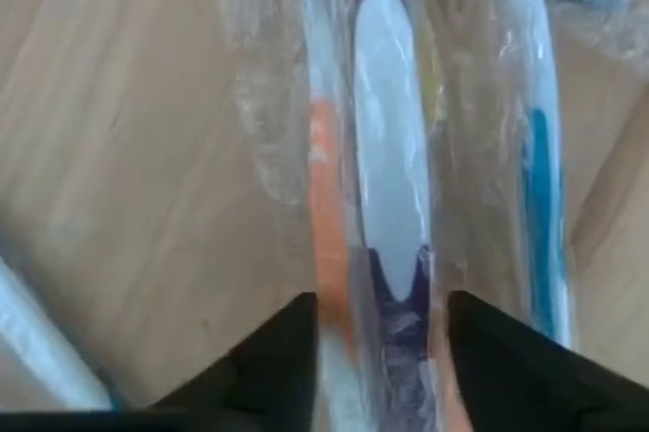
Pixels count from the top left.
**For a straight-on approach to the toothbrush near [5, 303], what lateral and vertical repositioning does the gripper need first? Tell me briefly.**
8.5 cm to the left and 0.1 cm up.

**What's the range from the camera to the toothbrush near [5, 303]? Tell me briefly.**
11.0 cm, roughly.

